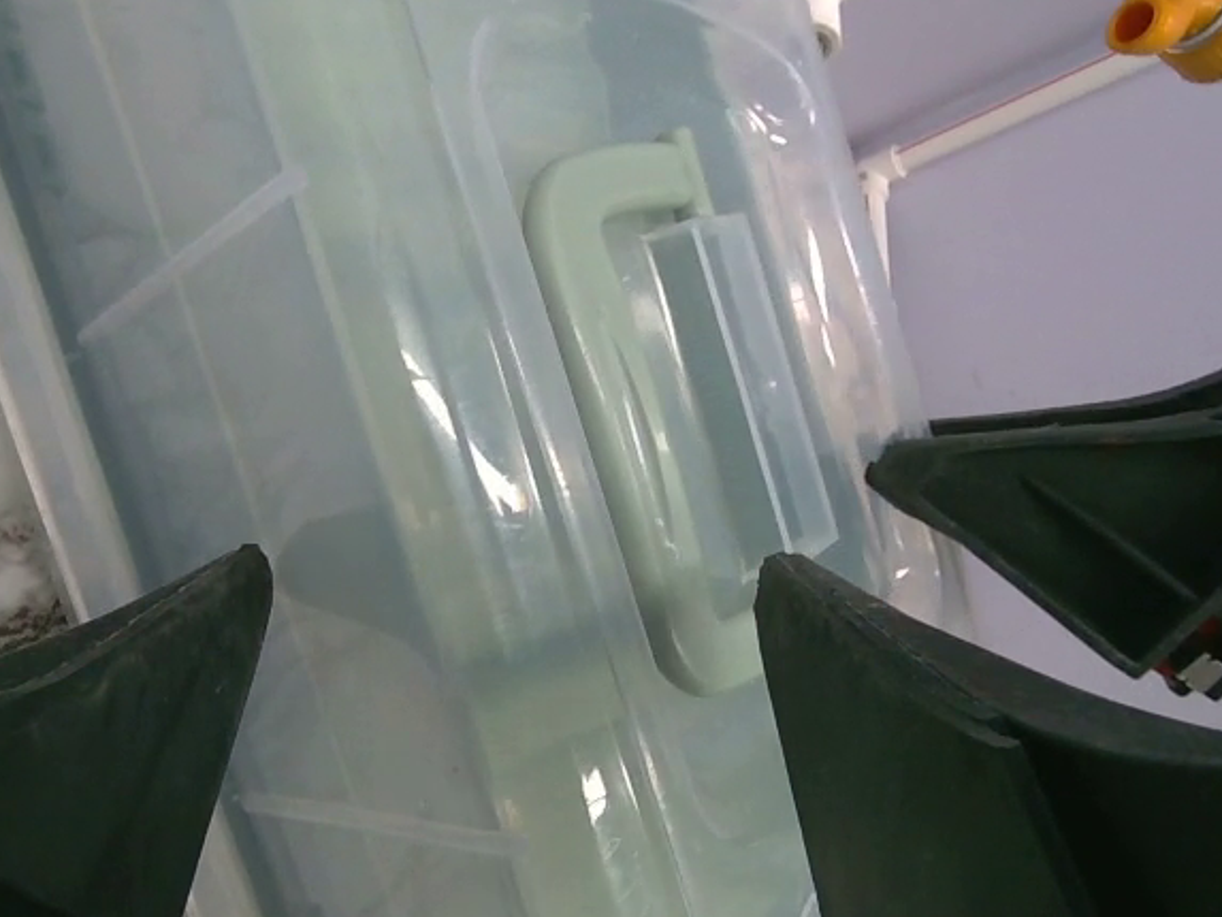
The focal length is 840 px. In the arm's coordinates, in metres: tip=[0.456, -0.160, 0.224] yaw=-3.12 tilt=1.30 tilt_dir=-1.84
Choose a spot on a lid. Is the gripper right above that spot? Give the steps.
Lid: pixel (399, 480)
Where the gripper would land: (515, 574)
Offset right in the image ≈ -0.026 m
Offset up in the image ≈ 0.012 m
Image right, in the arm's axes = (cos(yaw), sin(yaw)) = (cos(-3.12), sin(-3.12)) = (-1.000, -0.022)
Image up, in the arm's axes = (-sin(yaw), cos(yaw)) = (0.022, -1.000)
Move = offset right · image right + offset up · image up = -0.026 · (-1.000, -0.022) + 0.012 · (0.022, -1.000) = (0.026, -0.011) m
Target = tip + move = (0.456, -0.160) + (0.026, -0.011) = (0.482, -0.171) m
Length of the move = √(0.026² + (-0.011)²) = 0.028 m
Lined up (within 0.02 m)? 0.028 ≥ 0.02, so no
